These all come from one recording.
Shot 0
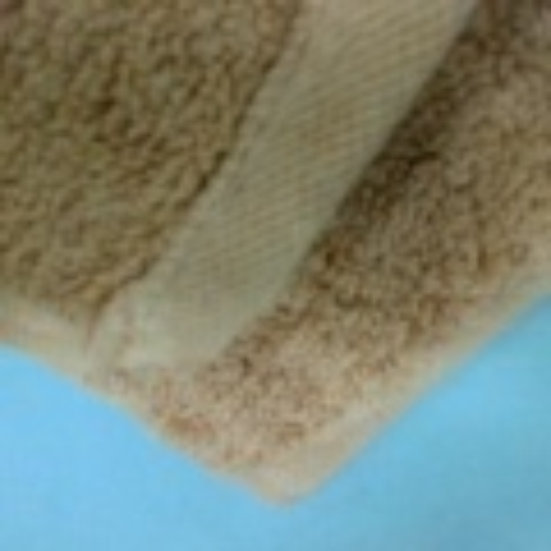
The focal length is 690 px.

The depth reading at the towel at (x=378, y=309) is ten centimetres.
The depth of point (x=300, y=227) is eight centimetres.
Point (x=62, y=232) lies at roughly eight centimetres from the camera.
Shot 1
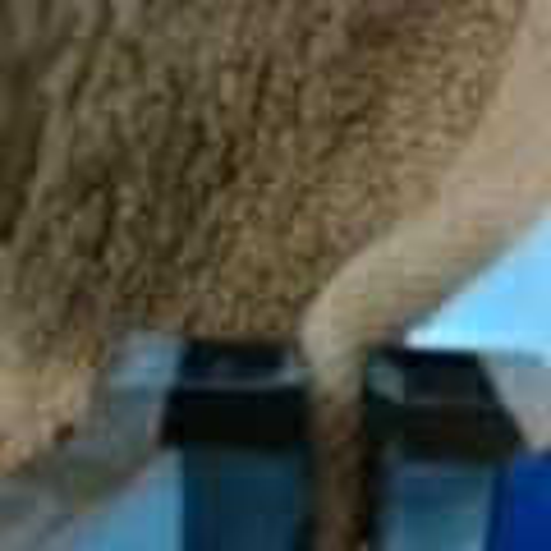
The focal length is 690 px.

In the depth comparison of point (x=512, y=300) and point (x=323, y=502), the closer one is point (x=323, y=502).
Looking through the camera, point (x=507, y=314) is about twelve centimetres away.
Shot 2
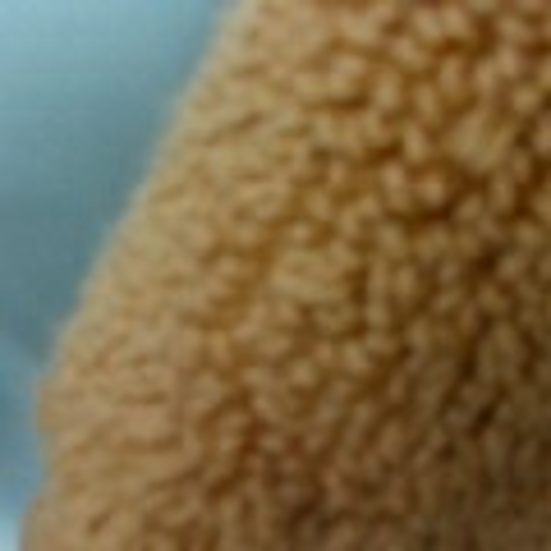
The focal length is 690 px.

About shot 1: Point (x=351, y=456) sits nine centimetres from the camera.
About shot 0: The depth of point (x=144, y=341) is nine centimetres.
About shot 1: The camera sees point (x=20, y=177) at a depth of ten centimetres.
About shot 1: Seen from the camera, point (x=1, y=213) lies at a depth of eleven centimetres.
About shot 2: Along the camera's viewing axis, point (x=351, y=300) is five centimetres out.
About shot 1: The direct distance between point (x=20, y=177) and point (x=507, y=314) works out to eight centimetres.
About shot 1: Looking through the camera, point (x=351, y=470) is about nine centimetres away.
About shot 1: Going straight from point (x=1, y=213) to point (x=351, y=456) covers six centimetres.
